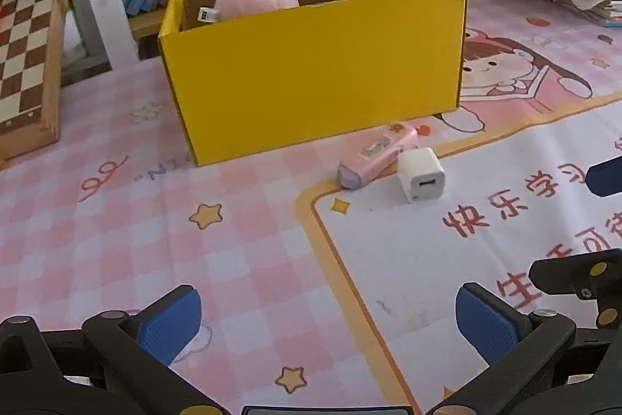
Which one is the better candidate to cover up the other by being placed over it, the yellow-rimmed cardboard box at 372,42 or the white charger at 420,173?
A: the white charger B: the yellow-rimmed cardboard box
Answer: B
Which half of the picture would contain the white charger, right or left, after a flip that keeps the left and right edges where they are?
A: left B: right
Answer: B
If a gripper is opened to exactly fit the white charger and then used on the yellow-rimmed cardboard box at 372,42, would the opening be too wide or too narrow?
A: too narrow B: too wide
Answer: A
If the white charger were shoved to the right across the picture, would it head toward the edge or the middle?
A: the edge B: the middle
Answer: A
